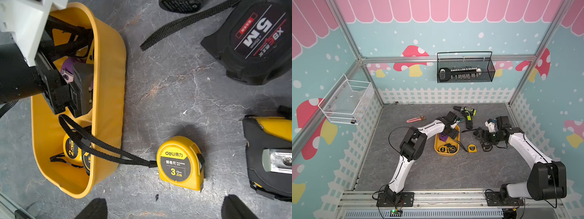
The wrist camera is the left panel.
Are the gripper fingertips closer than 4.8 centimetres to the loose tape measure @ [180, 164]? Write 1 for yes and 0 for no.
0
